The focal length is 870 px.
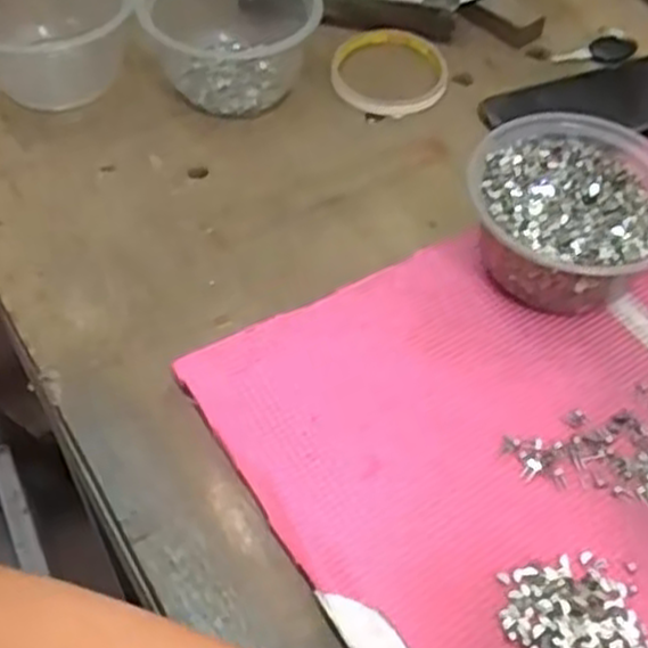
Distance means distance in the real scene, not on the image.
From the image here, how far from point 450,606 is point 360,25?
17.18 inches

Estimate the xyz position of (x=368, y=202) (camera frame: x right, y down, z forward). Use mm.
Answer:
(28, -75, 541)

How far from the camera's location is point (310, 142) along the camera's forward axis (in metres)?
0.562

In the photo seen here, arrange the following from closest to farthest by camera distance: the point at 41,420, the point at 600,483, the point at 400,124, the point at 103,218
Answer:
the point at 600,483 < the point at 103,218 < the point at 400,124 < the point at 41,420

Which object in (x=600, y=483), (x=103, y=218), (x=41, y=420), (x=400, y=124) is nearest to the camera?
(x=600, y=483)

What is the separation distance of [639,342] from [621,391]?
0.121 ft

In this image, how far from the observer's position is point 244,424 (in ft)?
1.408

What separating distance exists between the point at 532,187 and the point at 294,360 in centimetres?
15.5

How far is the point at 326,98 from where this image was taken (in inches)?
23.19

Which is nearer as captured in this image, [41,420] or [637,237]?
[637,237]

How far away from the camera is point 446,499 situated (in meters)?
0.404

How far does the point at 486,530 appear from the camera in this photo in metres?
0.394

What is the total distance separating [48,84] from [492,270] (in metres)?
0.322

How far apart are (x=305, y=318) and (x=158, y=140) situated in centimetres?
18.3

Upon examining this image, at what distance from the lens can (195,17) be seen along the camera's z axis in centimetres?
60.7

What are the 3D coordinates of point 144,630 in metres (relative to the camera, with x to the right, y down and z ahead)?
(-0.059, 0.101, 0.289)

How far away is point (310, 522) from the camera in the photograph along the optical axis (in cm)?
39.8

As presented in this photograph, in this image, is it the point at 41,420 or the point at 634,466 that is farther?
the point at 41,420

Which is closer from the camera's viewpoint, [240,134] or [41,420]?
[240,134]

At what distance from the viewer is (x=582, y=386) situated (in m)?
0.446

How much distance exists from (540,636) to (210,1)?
472 mm

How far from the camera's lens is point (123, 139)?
56.7cm

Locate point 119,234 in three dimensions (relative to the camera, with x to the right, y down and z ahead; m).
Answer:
(-0.121, -0.053, 0.520)
